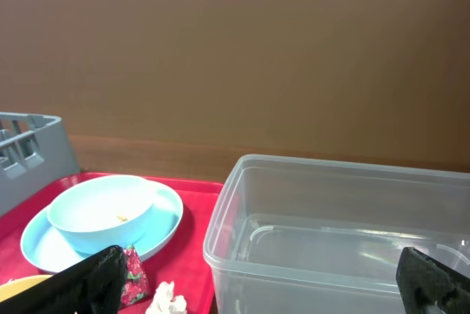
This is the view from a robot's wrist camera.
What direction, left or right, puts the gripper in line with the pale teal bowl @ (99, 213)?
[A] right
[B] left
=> B
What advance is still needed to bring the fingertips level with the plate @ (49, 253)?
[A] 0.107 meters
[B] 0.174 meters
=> B
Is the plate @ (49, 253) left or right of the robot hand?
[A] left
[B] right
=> A
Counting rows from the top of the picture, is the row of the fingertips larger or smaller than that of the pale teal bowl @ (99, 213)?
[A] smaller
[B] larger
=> B
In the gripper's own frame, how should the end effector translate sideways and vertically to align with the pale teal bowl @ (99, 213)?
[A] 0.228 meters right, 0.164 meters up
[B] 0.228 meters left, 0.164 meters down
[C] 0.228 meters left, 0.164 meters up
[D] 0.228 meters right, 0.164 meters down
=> B
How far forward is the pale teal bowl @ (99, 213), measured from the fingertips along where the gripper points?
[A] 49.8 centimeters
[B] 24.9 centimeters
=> B
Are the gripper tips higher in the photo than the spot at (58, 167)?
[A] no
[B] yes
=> A
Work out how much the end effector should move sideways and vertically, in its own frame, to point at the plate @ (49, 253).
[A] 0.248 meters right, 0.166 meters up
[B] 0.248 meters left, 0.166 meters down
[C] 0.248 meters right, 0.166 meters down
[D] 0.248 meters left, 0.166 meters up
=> B
